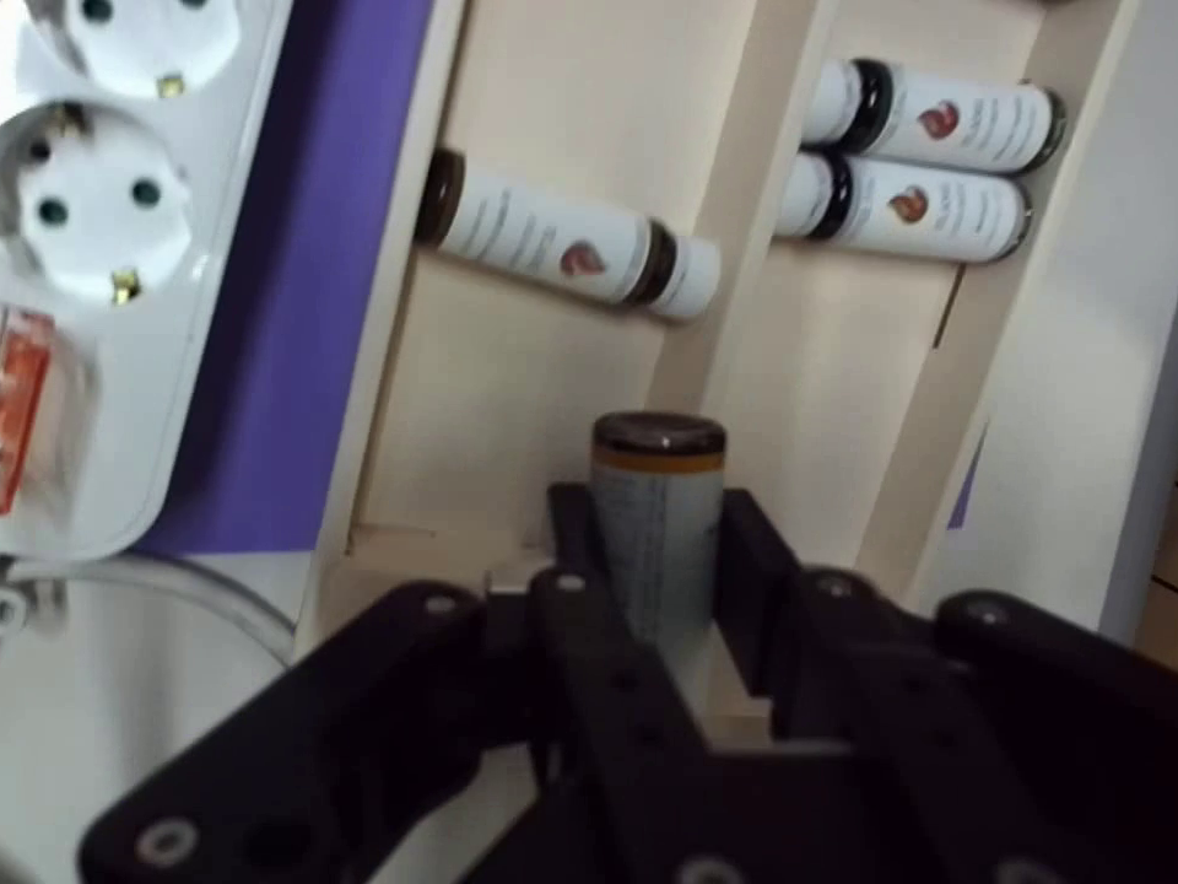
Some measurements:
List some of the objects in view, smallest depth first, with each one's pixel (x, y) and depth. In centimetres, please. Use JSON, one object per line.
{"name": "purple sheet", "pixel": [253, 472], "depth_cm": 23.9}
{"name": "wooden box", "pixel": [848, 389], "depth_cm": 27.7}

